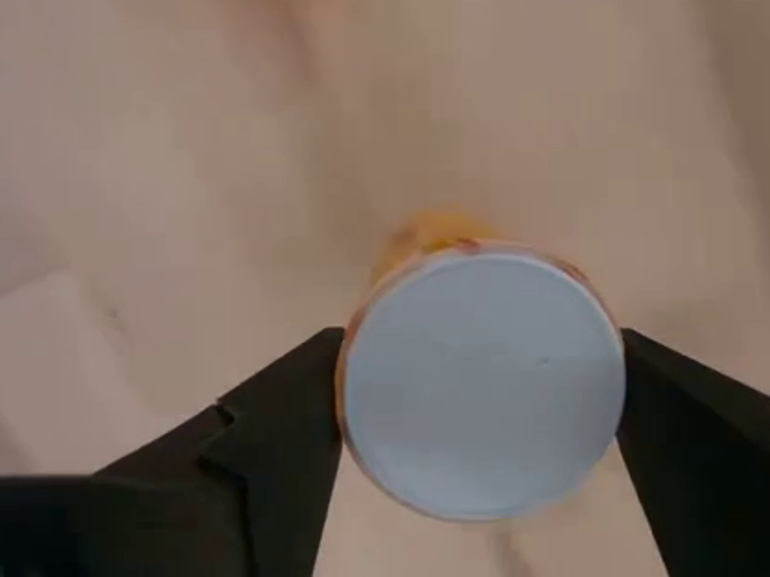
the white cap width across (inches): 1.8
